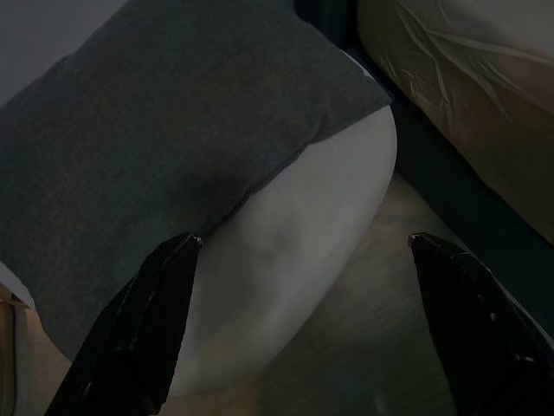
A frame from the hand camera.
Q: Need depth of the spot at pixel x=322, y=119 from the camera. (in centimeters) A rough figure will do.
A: 35 centimeters
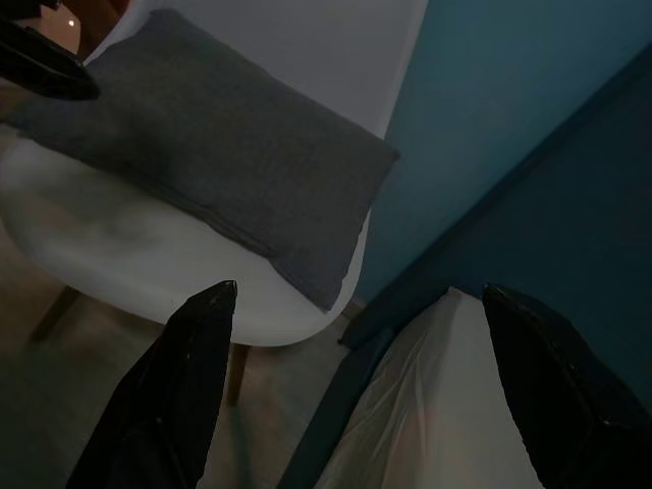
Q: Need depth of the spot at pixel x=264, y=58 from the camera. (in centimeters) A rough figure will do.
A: 60 centimeters
